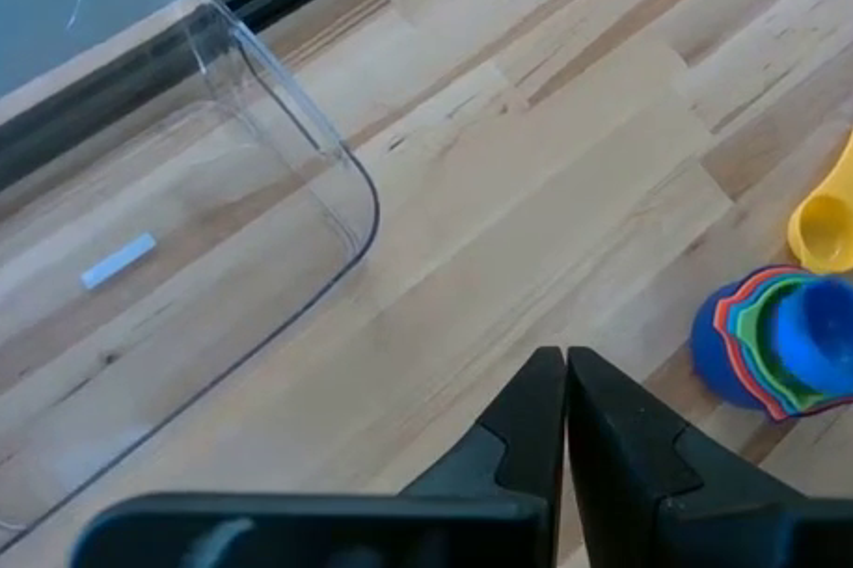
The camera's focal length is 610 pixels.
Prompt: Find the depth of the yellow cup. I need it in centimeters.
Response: 40.6

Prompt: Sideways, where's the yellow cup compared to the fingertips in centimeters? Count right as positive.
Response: 20.3

